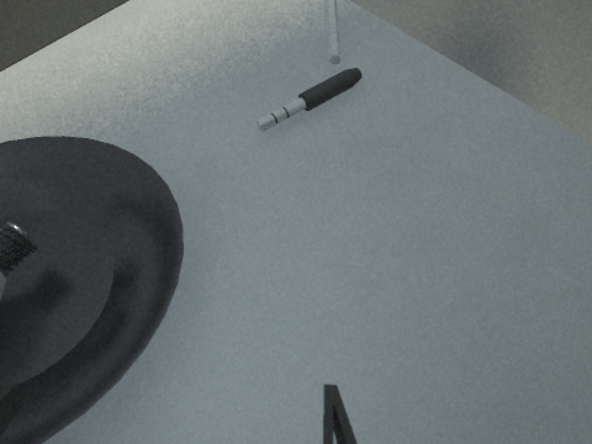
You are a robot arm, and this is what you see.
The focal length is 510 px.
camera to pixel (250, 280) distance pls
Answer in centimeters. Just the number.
22.4

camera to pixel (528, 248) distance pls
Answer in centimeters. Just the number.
22.1

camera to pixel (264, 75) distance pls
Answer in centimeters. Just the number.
30.8

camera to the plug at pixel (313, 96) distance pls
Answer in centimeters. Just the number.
27.9

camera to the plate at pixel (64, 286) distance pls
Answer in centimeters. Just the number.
22.6

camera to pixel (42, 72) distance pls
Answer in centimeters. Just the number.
32.7

